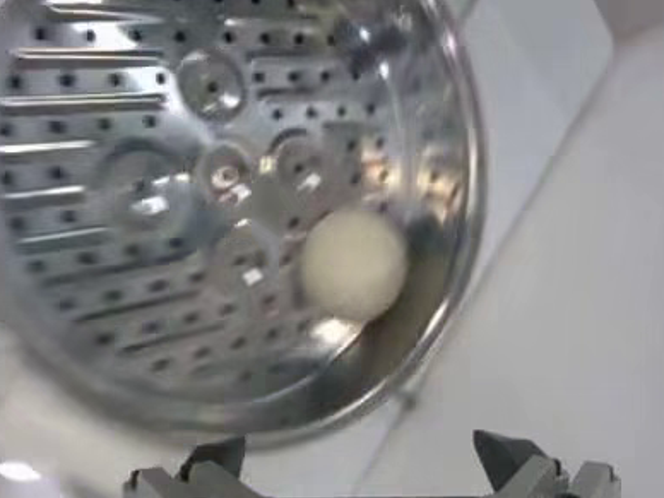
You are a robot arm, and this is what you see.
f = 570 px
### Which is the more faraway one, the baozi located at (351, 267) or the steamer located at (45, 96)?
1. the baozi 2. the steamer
1.

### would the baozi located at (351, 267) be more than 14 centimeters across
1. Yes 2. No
2.

